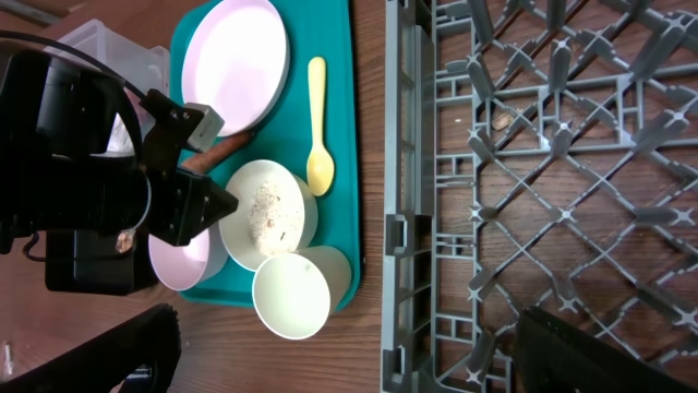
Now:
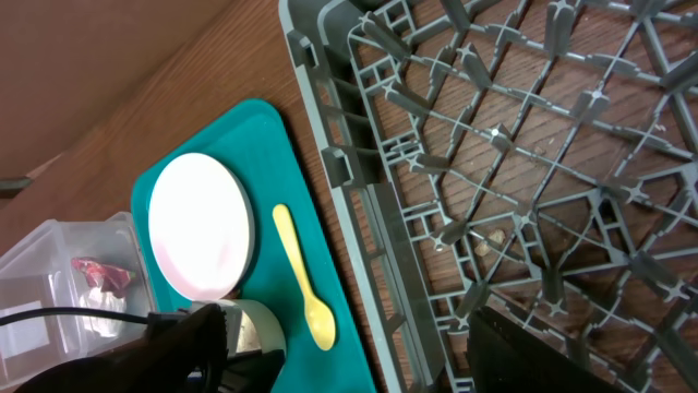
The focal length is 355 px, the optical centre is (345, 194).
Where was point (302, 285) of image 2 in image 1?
[315, 132]
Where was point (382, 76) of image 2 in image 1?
out of view
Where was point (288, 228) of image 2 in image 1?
[319, 80]
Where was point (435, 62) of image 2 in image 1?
out of view
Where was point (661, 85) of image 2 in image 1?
out of view
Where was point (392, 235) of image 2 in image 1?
[423, 78]
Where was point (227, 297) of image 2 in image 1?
[239, 134]
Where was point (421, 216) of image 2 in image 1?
[452, 81]
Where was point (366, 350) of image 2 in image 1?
[359, 204]
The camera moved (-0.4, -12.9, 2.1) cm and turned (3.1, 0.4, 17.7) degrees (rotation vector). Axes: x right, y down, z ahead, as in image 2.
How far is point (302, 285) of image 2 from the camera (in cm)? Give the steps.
Match in image 1: (315, 132)
Lens distortion: small
Corrected for the turn = (315, 132) rotated by (-3.1, -0.4, -17.7) degrees = (298, 164)
Disparity in y = 164 - 285 = -121 px
Pixels from centre = 164 - 194 = -30 px
Depth = (focal length * move down - pixels from centre * move ahead) / disparity = (355 * (-12.9) - (-30) * 2.1) / (-121) = (-4579.5 - (-63)) / (-121) = -4516.5 / (-121) = 37.3 cm
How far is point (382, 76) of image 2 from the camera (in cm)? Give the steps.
Match in image 1: out of view, so can't triangulate
Depth by eye: about 32.5 cm
